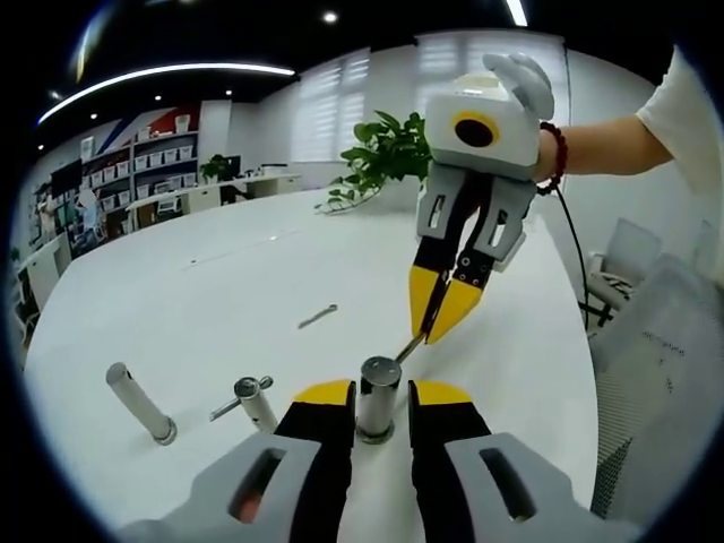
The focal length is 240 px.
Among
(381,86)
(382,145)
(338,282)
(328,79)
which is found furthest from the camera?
(328,79)

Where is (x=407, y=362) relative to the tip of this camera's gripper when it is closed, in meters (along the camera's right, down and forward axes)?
(0.023, 0.017, 0.083)

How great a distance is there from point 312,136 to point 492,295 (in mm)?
3890

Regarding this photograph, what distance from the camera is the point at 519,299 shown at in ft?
1.014

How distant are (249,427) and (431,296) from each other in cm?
15.6

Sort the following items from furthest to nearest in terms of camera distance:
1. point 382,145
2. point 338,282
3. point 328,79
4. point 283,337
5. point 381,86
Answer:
point 328,79
point 381,86
point 382,145
point 338,282
point 283,337

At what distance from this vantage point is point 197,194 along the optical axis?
207.0 centimetres

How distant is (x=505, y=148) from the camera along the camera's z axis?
0.364 ft

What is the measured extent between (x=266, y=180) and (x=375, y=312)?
3542 millimetres

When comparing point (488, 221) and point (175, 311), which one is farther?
point (175, 311)

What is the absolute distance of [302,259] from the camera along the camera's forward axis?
1.243ft

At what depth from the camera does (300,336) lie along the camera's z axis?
217mm

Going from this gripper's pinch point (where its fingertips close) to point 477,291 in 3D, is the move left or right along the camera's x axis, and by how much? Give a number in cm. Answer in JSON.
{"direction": "right", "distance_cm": 5.9}

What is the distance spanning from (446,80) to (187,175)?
4.845m

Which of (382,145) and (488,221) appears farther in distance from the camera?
(382,145)

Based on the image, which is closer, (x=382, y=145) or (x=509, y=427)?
(x=509, y=427)

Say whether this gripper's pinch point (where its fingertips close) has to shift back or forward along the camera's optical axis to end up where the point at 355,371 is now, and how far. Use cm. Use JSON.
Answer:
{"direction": "forward", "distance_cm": 7.0}

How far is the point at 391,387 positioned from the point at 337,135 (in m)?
3.553

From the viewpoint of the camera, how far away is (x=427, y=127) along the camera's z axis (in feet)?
0.437

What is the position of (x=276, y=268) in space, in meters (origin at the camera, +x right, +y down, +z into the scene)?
(-0.155, -0.011, 0.342)

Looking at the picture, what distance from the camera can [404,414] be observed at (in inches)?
5.91

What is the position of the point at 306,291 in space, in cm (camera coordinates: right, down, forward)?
(-9.1, 1.9, 29.2)

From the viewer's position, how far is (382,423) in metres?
0.120

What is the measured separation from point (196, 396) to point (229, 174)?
3603 millimetres

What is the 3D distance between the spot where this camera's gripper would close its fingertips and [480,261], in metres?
0.095

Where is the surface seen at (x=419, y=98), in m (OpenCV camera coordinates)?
(0.457, -1.965, 2.093)

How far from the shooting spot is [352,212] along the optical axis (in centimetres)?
74.0
